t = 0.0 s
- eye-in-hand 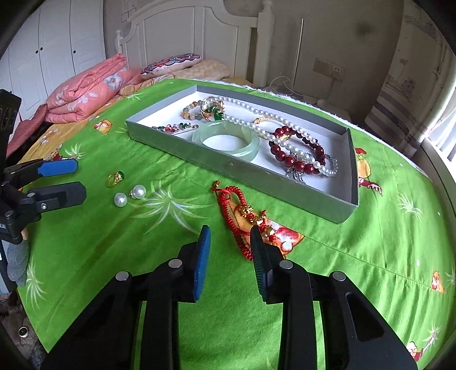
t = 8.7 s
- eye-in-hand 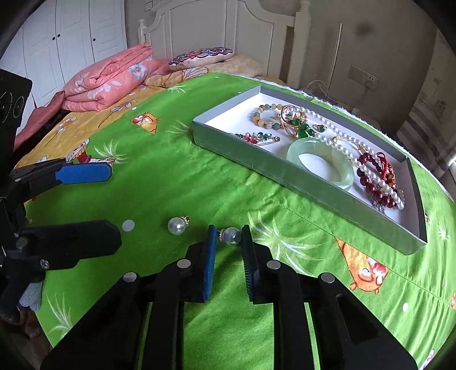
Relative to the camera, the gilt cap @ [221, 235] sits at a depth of five inches.
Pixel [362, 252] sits five inches from the camera.
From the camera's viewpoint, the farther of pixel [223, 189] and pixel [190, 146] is pixel [190, 146].
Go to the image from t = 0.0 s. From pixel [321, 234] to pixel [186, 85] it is seventeen inches.
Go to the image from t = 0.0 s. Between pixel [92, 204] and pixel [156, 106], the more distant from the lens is pixel [156, 106].
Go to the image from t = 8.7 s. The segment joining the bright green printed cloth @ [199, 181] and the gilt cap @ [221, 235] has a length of two inches.
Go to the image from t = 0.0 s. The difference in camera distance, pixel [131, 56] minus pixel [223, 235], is thirty-nine inches.
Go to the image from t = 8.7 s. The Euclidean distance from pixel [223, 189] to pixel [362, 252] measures six inches.
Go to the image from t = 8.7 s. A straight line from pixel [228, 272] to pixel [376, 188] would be seven inches long.
